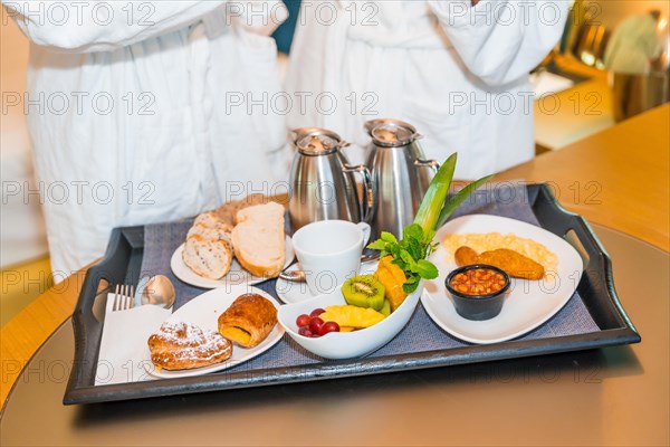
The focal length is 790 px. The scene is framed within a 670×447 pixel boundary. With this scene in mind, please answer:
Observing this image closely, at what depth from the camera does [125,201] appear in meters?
1.65

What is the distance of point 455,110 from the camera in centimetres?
179

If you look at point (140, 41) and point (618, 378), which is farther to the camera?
point (140, 41)

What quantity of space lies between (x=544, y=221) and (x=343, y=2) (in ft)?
2.33

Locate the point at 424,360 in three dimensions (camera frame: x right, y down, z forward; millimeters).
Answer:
(125, 190, 1097)

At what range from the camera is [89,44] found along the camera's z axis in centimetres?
145

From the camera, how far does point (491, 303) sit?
1.18m

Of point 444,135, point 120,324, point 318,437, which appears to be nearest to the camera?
point 318,437

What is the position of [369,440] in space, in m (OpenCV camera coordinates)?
(0.04, 0.27, 1.00)

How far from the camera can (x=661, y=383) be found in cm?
105

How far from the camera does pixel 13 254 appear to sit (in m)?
2.18

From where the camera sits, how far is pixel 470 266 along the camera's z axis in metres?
1.24

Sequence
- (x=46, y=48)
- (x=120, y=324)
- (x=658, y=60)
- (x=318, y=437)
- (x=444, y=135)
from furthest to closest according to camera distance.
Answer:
1. (x=658, y=60)
2. (x=444, y=135)
3. (x=46, y=48)
4. (x=120, y=324)
5. (x=318, y=437)

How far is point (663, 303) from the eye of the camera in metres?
1.21

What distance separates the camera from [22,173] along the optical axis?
2152 mm

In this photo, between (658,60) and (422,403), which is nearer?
(422,403)

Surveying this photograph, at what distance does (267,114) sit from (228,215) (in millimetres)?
494

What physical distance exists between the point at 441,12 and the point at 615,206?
0.51m

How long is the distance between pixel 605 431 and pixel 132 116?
1128mm

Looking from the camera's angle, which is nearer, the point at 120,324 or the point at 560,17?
the point at 120,324

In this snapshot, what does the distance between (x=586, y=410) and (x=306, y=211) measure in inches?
22.9

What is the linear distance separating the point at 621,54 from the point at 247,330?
2178 mm

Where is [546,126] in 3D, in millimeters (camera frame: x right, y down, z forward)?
(835, -381, 3111)
